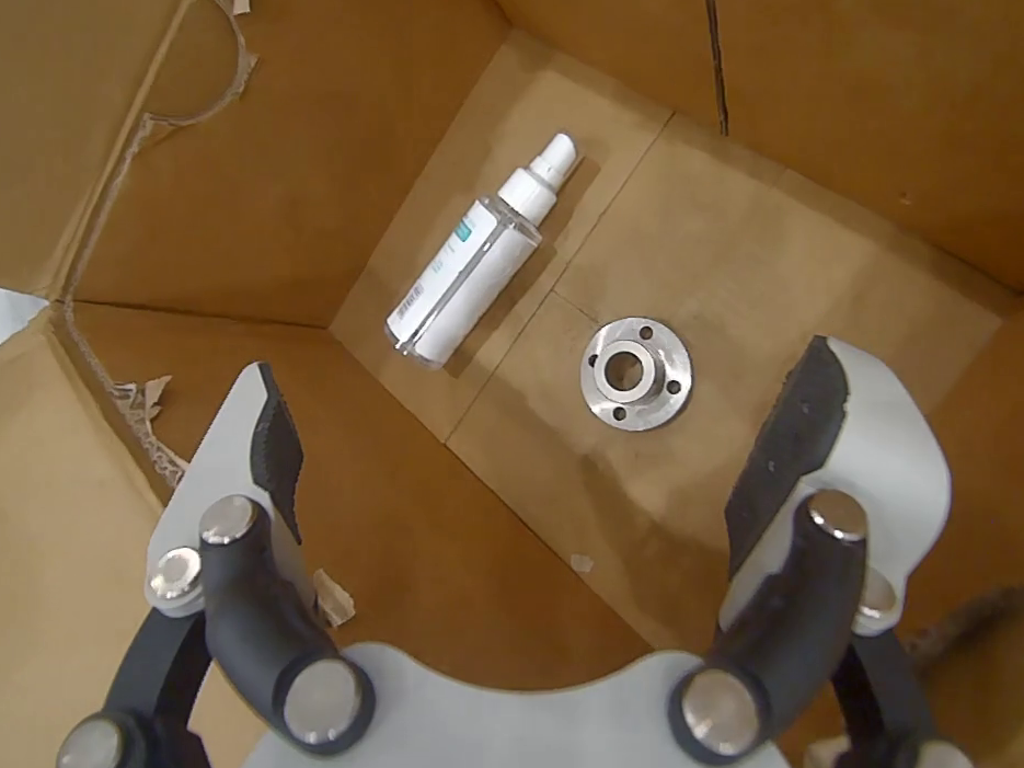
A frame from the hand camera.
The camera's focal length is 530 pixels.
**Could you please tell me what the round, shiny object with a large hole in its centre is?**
It is a metal flange with smaller holes around its rim.

**What's the actual width across the white spray bottle seen at 486,265? Round it.**
4 cm

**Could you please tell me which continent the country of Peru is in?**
Peru is in South America.

**How long is the white spray bottle seen at 486,265 in reality? Round it.**
14 cm

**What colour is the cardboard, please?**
Brown

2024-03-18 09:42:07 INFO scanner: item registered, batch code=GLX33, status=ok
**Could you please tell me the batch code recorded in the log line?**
GLX33

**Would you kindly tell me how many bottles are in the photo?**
There is one bottle.

